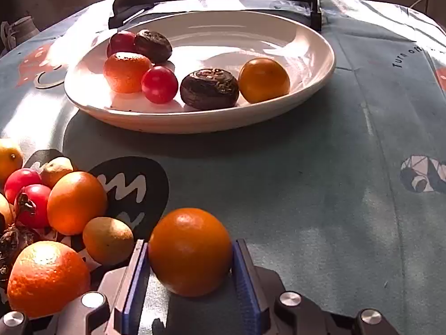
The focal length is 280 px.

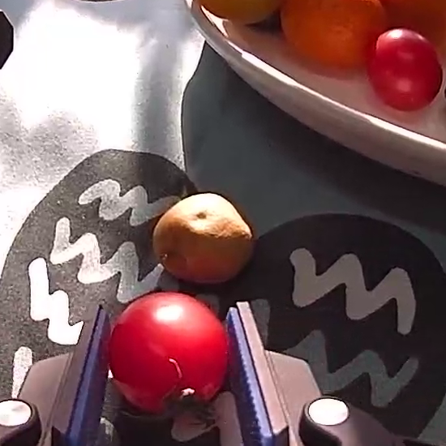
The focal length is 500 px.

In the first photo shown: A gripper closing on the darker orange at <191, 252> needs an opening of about 3.6cm.
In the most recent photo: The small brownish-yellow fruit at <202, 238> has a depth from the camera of 13.5cm.
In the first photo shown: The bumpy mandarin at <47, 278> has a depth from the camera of 9.9cm.
